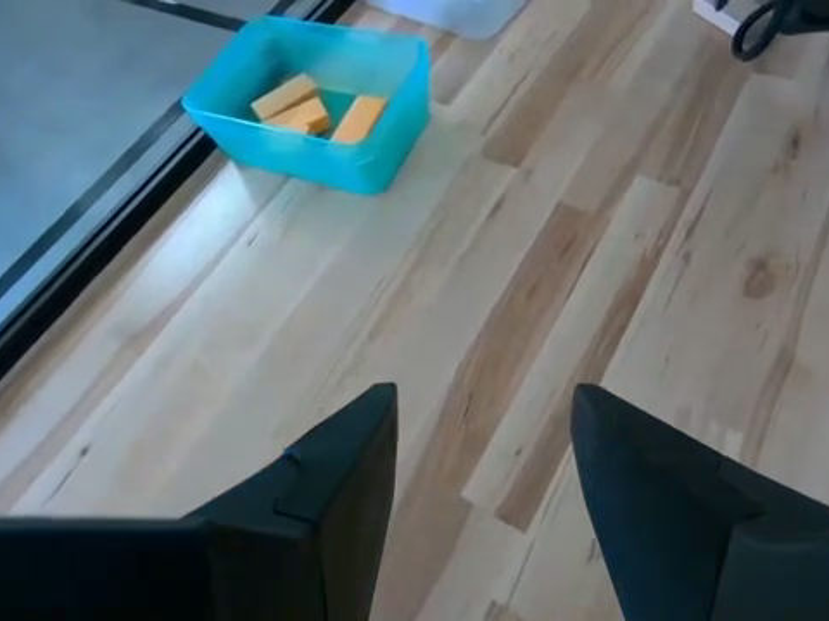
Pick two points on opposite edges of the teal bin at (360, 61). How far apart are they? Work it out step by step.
Physical size ≈ 20.3 cm
Edges: (190, 88), (426, 119)
Apparent size = √((426 - 190)² + (119 - 88)²) = 238 px
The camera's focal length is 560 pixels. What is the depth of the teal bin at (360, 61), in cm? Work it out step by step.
Distance from the camera = focal length · physical size / apparent size = 560 · 20.3 / 238 = 47.8 cm
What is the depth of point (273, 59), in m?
0.537
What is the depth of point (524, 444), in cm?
35.0
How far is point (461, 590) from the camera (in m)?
0.316
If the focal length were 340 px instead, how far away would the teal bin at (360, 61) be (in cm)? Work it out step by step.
Distance from the camera = focal length · physical size / apparent size = 340 · 20.3 / 238 = 29.0 cm
